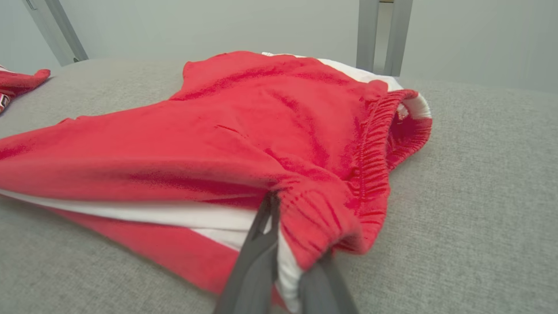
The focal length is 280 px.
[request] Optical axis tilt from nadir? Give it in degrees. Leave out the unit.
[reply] 51
